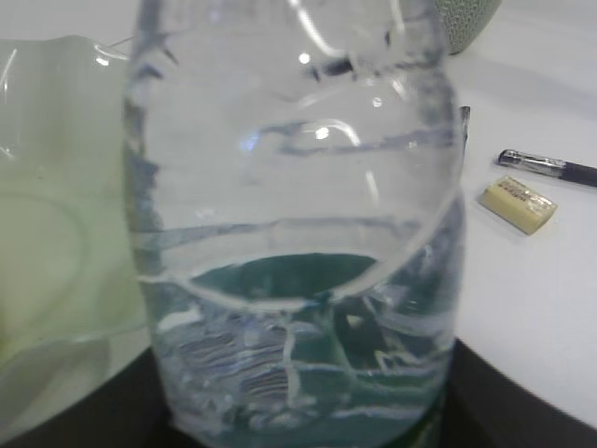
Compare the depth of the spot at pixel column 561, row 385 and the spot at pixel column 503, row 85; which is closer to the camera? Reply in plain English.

Looking at the spot at pixel column 561, row 385 and the spot at pixel column 503, row 85, the camera sits closer to the spot at pixel column 561, row 385.

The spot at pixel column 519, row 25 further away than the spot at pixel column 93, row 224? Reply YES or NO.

YES

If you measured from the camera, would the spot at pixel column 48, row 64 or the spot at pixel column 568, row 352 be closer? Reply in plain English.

Weighing the spot at pixel column 48, row 64 against the spot at pixel column 568, row 352 for camera distance, the nearer is the spot at pixel column 568, row 352.

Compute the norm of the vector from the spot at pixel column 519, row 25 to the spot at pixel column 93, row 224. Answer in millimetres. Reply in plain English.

The direct distance between the spot at pixel column 519, row 25 and the spot at pixel column 93, row 224 works out to 463 millimeters.

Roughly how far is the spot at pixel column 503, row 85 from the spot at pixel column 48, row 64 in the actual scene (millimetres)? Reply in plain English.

Going straight from the spot at pixel column 503, row 85 to the spot at pixel column 48, row 64 covers 327 millimeters.

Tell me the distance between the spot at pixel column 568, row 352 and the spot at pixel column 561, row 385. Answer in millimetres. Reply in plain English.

The Euclidean distance from the spot at pixel column 568, row 352 to the spot at pixel column 561, row 385 measures 18 millimeters.

